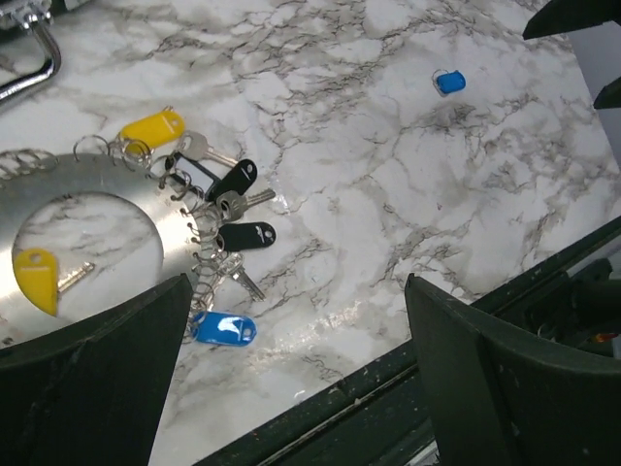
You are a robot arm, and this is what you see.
Query: Okay so which is closer to the fingers, the yellow key near (35, 266) or the black key near (255, 235)?
Result: black key
Query: Okay so which is closer to the fingers, the blue-capped key near (218, 327) or the stray blue key near (449, 83)?
Result: blue-capped key
